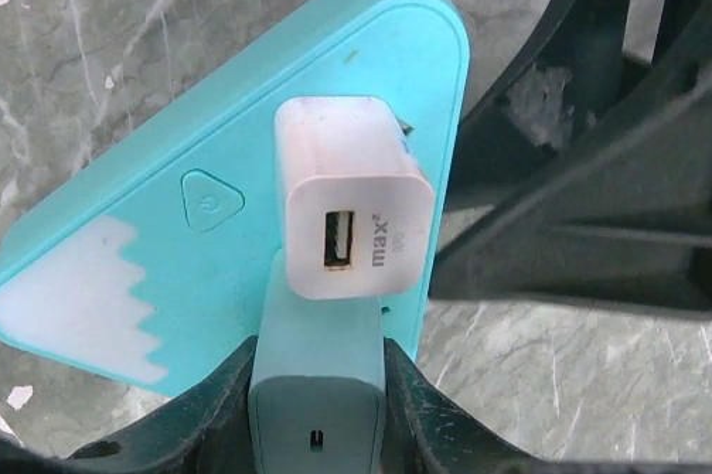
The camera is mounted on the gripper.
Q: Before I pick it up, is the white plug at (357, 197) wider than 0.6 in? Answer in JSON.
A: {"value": true}
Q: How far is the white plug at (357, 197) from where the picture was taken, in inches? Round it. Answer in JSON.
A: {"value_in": 4}
